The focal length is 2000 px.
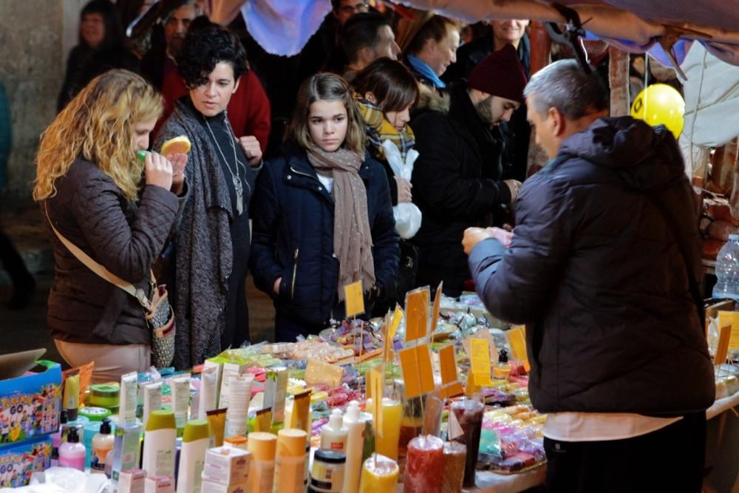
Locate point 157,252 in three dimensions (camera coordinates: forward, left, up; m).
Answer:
(7.17, 0.76, -0.02)

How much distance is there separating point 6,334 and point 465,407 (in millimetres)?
8737

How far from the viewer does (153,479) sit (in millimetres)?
4445

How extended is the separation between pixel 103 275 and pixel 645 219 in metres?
2.40

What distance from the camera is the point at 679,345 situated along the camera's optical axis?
5.45 metres

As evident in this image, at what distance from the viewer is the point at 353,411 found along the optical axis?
5078 millimetres

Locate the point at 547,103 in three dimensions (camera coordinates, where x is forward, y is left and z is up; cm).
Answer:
(564, -50, 40)

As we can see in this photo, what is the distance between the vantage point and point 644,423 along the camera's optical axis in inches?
219

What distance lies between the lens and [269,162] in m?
8.92

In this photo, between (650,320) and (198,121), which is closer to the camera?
(650,320)

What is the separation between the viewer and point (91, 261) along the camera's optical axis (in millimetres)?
7027

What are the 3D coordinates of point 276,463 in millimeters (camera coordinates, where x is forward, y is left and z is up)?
(4680, 219, -507)

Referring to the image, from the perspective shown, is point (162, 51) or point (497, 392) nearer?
point (497, 392)

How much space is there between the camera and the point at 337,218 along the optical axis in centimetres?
887

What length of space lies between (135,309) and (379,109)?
2885 mm

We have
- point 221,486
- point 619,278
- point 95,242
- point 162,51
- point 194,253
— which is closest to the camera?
point 221,486

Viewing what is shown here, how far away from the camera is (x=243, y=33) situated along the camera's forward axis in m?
15.4

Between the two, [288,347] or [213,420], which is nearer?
[213,420]

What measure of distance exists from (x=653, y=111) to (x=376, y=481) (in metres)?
7.25

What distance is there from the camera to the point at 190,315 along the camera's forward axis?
841 centimetres

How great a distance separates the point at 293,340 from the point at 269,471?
4327mm

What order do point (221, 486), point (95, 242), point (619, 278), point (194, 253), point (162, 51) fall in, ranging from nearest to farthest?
point (221, 486) < point (619, 278) < point (95, 242) < point (194, 253) < point (162, 51)

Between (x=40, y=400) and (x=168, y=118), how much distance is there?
12.5 feet
